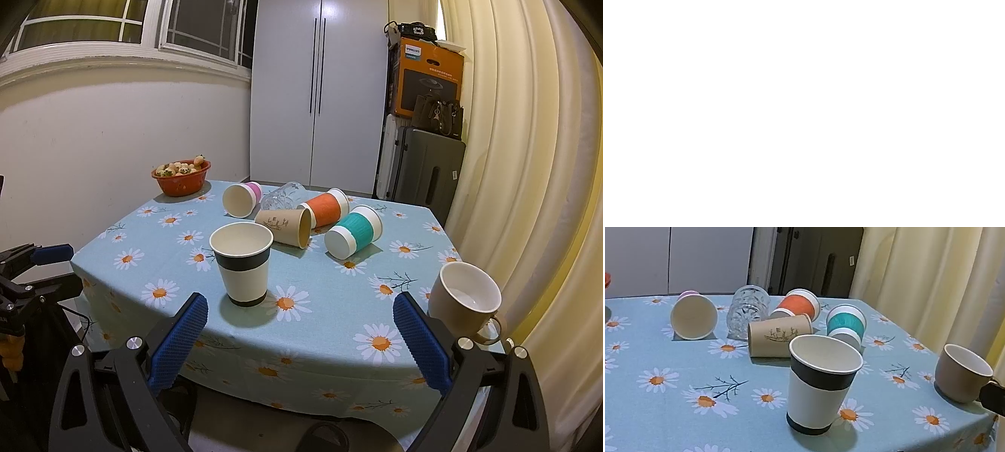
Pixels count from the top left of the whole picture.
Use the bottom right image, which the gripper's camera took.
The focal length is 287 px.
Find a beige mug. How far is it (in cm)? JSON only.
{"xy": [960, 371], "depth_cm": 37.5}
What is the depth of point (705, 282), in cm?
170.7
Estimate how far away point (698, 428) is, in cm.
29.3
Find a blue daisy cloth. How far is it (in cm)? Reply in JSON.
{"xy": [631, 399], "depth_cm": 31.2}
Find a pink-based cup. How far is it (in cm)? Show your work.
Location: (693, 316)
Opposite edges: (683, 339), (705, 296)
Span in pixels = sqrt((705 - 683)^2 + (339 - 296)^2) = 48 px
Real span: about 7.7 cm
Depth = focal length * real span / span in pixels = 287 * 7.7 / 48 = 46.0 cm
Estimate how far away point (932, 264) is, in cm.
101.0
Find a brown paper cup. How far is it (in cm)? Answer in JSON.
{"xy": [778, 340], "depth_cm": 40.3}
